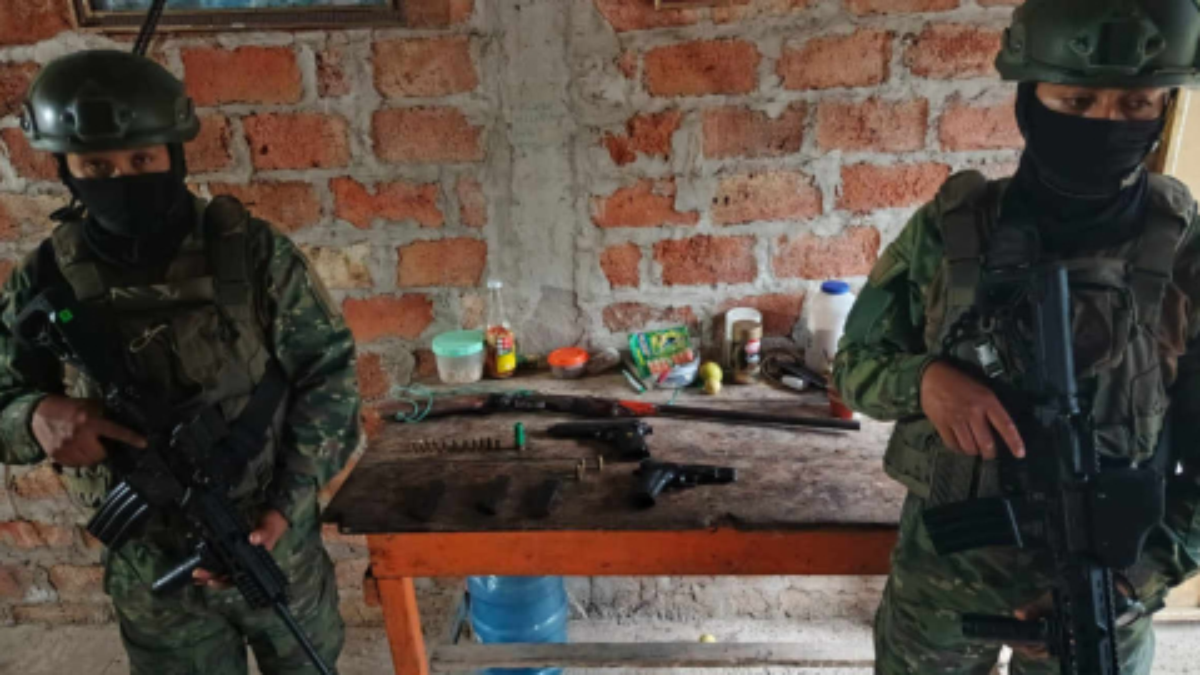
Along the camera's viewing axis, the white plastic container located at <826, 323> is 93 inches out.
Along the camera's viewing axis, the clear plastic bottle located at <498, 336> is 95 inches out.
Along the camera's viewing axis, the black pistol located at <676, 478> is 78 inches out.
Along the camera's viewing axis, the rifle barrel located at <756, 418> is 87 inches out.
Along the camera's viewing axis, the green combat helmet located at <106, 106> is 67 inches out.
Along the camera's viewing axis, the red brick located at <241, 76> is 91 inches out.
